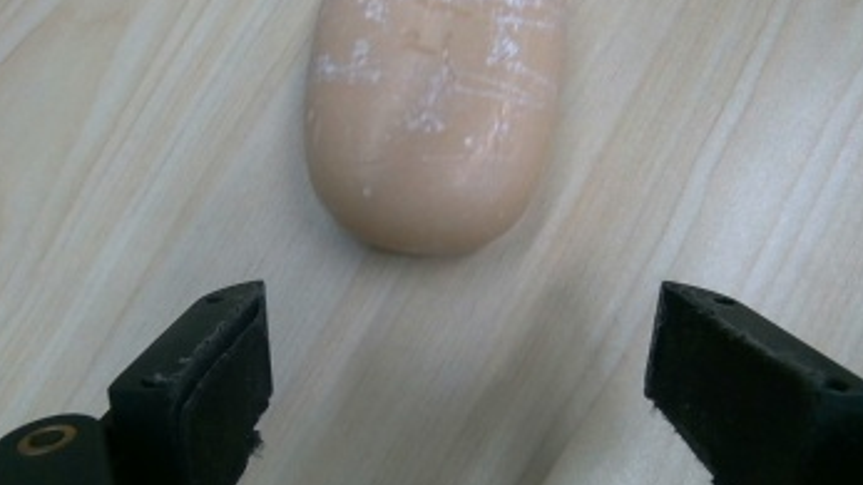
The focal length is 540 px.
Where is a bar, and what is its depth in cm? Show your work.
Location: (433, 110)
Edge pixels: (307, 119), (555, 119)
Size in pixels = 555 - 307 = 248 px
Real size: about 5.5 cm
Depth = focal length * real size / size in pixels = 540 * 5.5 / 248 = 12.0 cm
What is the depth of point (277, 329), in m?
0.137
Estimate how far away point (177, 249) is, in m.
0.141
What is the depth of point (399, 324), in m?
0.135
